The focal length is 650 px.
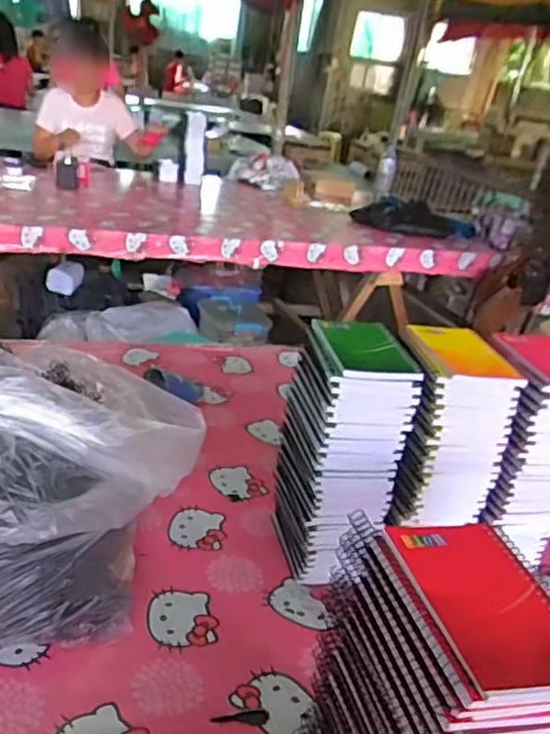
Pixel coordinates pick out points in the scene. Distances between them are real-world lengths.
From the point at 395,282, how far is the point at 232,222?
2.523ft

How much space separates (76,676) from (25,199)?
2.26 meters

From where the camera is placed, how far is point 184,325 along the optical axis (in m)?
2.77

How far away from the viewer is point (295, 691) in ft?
1.98

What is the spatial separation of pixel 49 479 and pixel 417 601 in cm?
37.2

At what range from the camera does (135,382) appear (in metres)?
0.82

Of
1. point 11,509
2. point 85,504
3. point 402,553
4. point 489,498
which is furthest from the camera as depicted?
point 489,498

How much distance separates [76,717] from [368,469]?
1.220ft

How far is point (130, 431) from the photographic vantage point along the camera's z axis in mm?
648

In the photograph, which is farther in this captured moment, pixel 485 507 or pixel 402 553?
pixel 485 507

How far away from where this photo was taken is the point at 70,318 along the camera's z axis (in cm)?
247.9

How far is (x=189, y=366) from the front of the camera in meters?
1.27

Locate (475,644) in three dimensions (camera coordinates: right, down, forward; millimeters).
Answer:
(108, 150, 345)

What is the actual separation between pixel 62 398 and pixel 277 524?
1.148ft

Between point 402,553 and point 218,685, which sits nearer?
point 402,553

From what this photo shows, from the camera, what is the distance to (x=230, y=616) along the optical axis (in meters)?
0.68

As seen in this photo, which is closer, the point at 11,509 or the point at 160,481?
the point at 11,509

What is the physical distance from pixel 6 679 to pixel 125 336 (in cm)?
193.7

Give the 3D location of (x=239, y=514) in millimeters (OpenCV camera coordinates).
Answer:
(-48, 199, 855)

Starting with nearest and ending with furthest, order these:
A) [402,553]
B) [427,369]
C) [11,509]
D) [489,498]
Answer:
1. [402,553]
2. [11,509]
3. [427,369]
4. [489,498]

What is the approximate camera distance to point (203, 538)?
2.613 ft

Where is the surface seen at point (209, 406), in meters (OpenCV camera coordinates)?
(-0.116, 0.072, 1.130)

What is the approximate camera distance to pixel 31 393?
607mm
